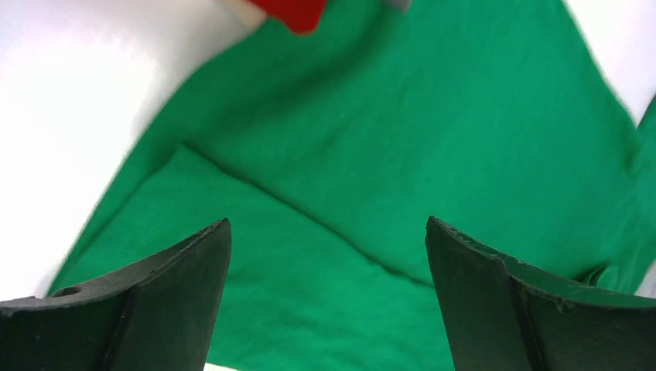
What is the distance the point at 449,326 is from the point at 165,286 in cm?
9.5

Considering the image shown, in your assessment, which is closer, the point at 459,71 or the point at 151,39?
the point at 151,39

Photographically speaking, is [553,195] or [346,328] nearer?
[346,328]

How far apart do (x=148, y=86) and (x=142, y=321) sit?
0.12 m

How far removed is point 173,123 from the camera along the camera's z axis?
0.560 feet

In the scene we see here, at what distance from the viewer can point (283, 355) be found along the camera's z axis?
0.24 metres

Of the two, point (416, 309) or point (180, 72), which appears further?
point (416, 309)

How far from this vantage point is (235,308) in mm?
217

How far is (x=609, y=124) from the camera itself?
32.2cm

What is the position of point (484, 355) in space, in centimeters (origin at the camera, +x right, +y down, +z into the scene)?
(4.2, 4.7, 9.3)

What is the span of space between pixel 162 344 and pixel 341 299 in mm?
178

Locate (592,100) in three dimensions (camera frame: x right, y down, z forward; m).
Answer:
(0.235, -0.079, 0.301)

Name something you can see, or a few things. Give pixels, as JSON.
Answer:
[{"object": "red shirt", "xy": [294, 11]}]

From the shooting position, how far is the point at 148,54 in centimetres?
15.7

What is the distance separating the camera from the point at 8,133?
146 millimetres

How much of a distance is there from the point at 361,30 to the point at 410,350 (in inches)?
10.71

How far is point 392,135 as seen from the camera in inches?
8.95

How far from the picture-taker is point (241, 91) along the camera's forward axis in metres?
0.18
